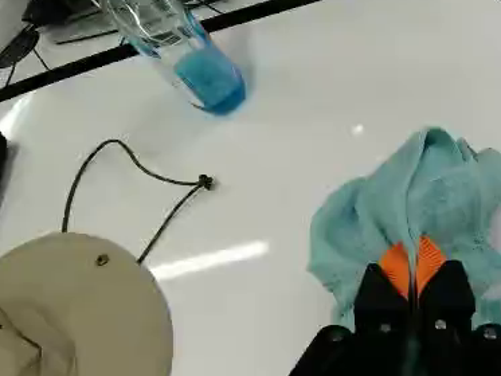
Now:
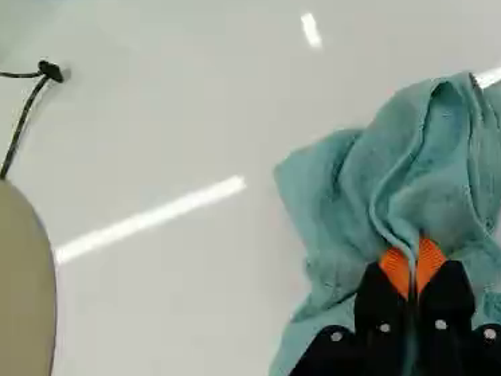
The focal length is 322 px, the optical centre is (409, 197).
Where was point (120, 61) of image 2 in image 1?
[263, 181]
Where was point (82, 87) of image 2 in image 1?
[227, 198]
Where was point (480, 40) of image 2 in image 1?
out of view
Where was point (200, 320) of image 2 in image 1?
out of view
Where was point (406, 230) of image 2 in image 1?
moved
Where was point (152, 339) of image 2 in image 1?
out of view
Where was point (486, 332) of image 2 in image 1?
on the gripper
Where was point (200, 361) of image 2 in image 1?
out of view
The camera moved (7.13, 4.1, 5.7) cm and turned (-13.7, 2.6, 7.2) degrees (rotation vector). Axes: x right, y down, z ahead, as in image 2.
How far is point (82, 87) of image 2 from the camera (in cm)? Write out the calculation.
In image 1: (227, 198)
Lens distortion: too large to triangulate
Depth by eye ≈ 27.7 cm
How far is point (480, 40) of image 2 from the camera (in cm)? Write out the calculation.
In image 1: out of view, so can't triangulate
Depth by eye ≈ 24.2 cm
